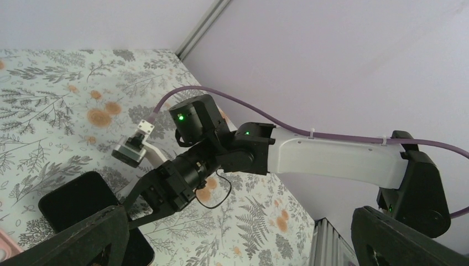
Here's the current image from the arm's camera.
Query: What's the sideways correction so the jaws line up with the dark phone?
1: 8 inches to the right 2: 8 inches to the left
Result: 2: 8 inches to the left
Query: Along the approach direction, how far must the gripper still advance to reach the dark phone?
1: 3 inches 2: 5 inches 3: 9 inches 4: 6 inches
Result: 4: 6 inches
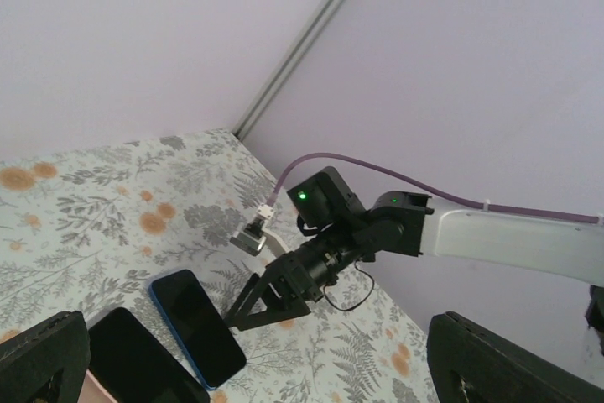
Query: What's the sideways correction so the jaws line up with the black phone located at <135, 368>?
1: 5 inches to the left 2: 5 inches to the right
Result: 1: 5 inches to the left
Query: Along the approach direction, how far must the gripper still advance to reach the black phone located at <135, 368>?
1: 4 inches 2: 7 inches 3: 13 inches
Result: 2: 7 inches
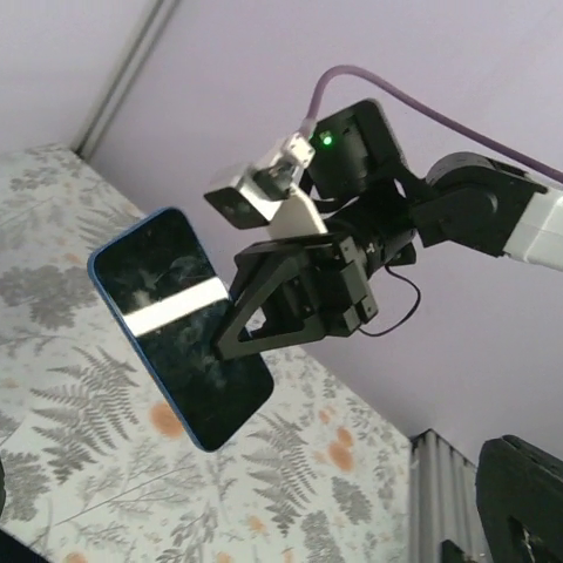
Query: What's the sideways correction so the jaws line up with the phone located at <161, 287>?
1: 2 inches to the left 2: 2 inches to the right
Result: 1: 2 inches to the left
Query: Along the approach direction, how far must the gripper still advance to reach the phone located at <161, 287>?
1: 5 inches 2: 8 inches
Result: 2: 8 inches
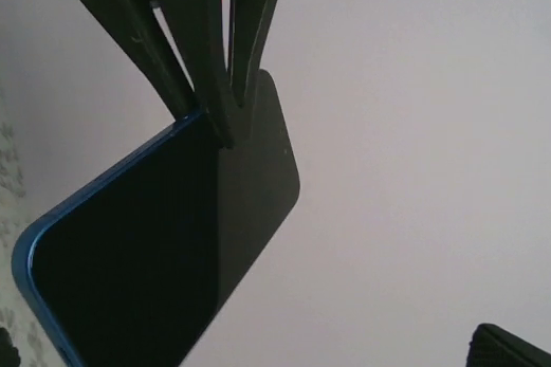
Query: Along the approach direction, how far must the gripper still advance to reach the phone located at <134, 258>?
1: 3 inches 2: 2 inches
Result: 2: 2 inches
